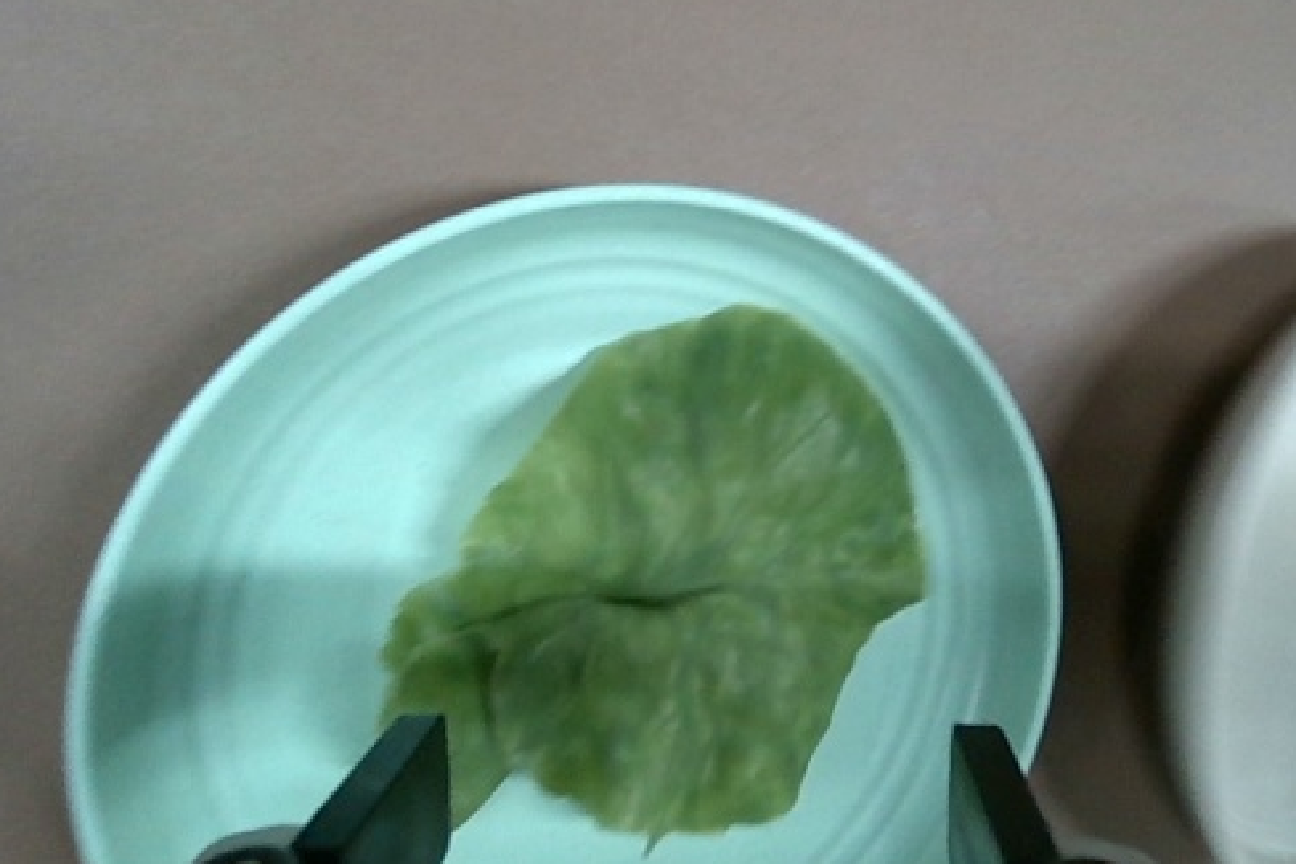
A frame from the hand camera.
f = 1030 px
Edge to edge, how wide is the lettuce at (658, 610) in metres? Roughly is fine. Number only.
0.09

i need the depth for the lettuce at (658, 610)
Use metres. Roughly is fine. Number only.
0.22

